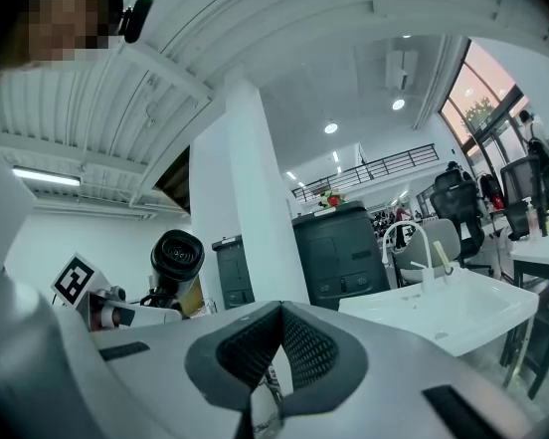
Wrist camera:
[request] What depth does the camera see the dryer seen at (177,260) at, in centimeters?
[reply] 17
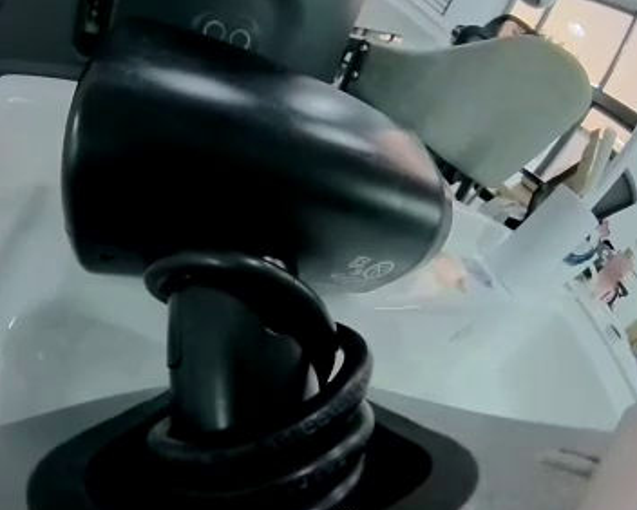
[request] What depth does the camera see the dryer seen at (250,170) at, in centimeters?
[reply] 8
